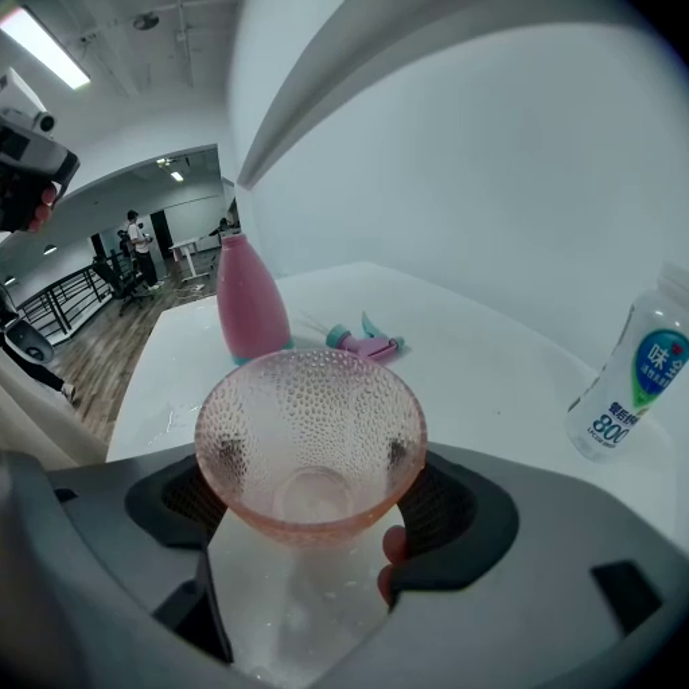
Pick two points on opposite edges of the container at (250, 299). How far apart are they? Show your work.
Physical span ≈ 6.9 cm
Edge pixels: (217, 303), (276, 287)
Span in the image = √((276 - 217)² + (303 - 287)²) = 61 px
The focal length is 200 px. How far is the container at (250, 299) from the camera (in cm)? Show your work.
Distance = focal length × physical span / span in the image = 200 × 6.9 / 61 = 22.6 cm
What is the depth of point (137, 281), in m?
2.91
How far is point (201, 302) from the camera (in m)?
0.47
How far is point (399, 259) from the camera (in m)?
0.55
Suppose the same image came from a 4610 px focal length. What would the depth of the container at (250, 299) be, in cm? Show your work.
Distance = focal length × physical span / span in the image = 4610 × 6.9 / 61 = 521.5 cm
